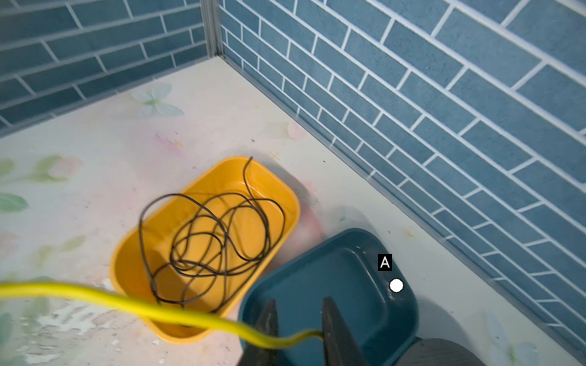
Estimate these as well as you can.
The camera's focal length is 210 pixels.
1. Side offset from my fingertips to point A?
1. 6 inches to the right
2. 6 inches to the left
1.
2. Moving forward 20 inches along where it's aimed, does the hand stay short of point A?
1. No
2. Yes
1.
